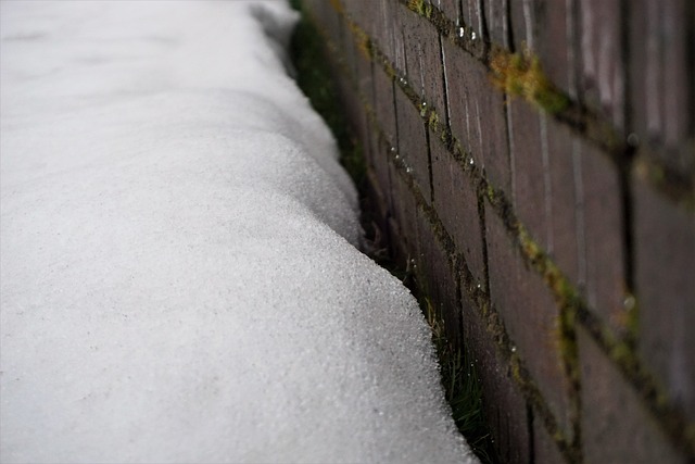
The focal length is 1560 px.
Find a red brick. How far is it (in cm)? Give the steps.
Pixel: (529, 318)
Opposite edges: (488, 214), (570, 434)
Size in pixels = sqrt((570 - 488)**2 + (434 - 214)**2) = 235 px
Actual size ~ 13.0 cm
Depth = focal length * actual size / size in pixels = 1560 * 13.0 / 235 = 86.3 cm
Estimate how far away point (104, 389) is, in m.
0.931
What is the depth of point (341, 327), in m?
0.971
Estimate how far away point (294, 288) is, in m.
1.003
